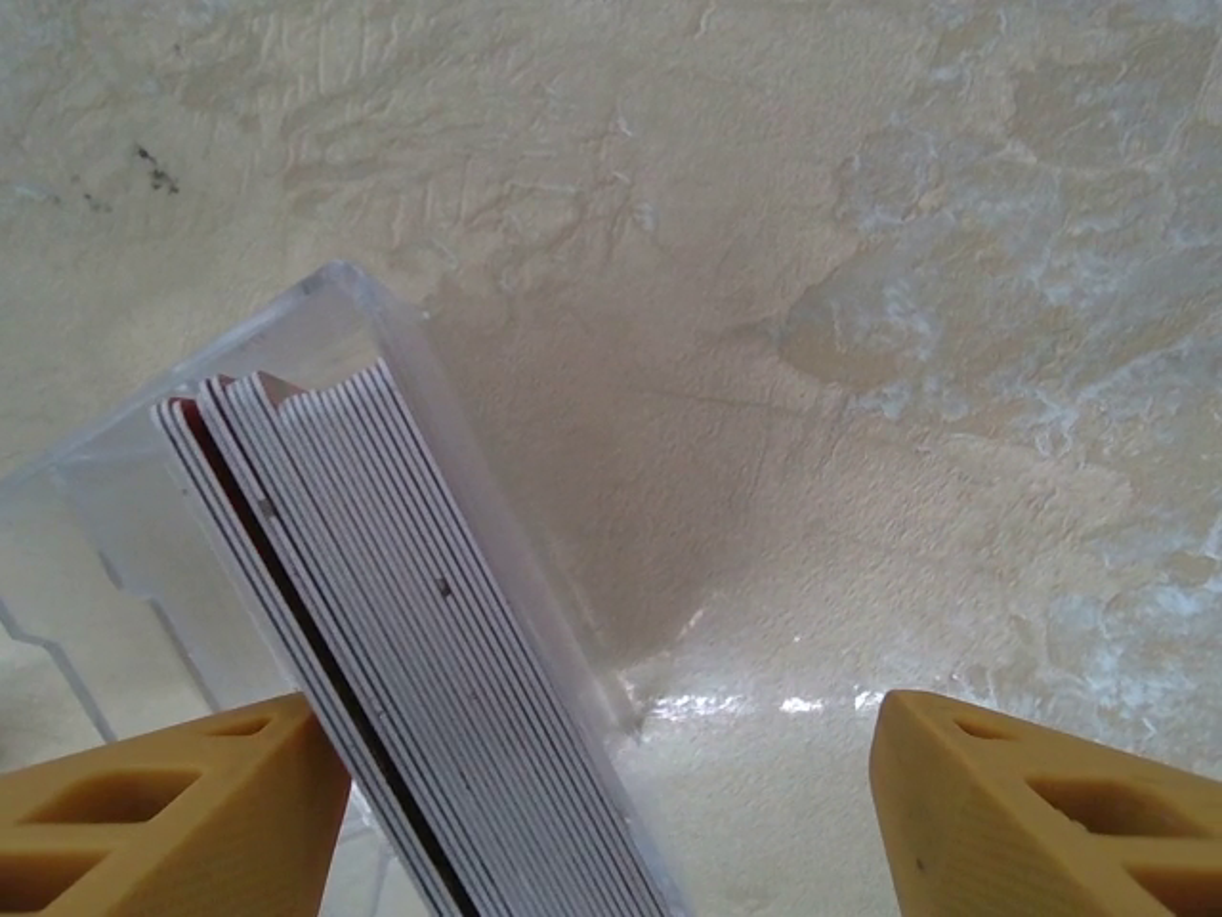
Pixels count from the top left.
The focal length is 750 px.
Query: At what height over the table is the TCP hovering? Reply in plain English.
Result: To bring its tips level with the table, the hand must descend 0.063 metres.
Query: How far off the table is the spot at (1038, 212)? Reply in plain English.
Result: The spot at (1038, 212) is 0.000 metres above the table.
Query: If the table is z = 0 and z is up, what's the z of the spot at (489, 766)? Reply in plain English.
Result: Measured up from the table, the spot at (489, 766) is at 0.079 metres.
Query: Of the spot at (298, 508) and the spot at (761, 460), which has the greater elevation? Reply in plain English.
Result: Of the spot at (298, 508) and the spot at (761, 460), the spot at (298, 508) is higher.
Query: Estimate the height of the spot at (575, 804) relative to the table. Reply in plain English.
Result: Measured up from the table, the spot at (575, 804) is at 0.078 metres.
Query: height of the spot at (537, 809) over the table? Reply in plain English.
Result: Relative to the table, the height of the spot at (537, 809) is 0.079 metres.
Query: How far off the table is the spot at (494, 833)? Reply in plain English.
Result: Relative to the table, the height of the spot at (494, 833) is 0.079 metres.
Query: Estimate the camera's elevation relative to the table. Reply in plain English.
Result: The lens's height over the table is 0.146 metres.
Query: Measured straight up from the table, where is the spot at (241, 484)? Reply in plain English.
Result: The spot at (241, 484) is 0.083 metres above the table.
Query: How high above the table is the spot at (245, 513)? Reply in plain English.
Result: The spot at (245, 513) is 0.083 metres above the table.
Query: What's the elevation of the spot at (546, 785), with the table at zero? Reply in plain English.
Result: Relative to the table, the height of the spot at (546, 785) is 0.078 metres.
